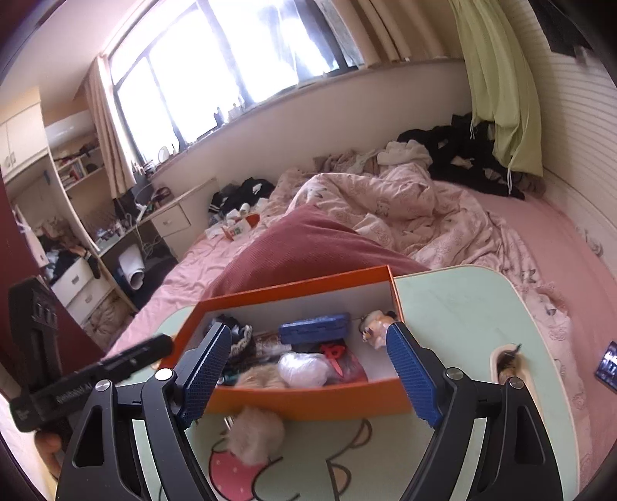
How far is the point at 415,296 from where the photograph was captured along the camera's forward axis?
0.874 ft

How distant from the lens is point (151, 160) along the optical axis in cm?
169.8

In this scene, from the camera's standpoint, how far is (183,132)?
4.909 feet

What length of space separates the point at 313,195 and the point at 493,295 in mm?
519

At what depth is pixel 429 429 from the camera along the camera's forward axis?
136 millimetres

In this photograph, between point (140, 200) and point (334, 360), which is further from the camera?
point (140, 200)

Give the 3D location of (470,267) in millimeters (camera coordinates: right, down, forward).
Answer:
(218, 6, 267)

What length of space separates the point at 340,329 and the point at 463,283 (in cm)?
17.3

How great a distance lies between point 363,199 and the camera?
25.56 inches

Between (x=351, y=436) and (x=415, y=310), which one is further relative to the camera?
(x=415, y=310)

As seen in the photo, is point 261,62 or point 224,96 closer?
point 261,62

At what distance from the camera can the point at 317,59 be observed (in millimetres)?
1038

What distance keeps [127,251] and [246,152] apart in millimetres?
1335

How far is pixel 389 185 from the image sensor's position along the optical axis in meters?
0.616

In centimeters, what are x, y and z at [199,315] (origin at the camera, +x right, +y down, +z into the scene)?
(-14.4, 7.0, 28.5)

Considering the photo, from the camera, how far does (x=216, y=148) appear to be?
4.669 ft

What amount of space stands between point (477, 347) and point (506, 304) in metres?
0.071
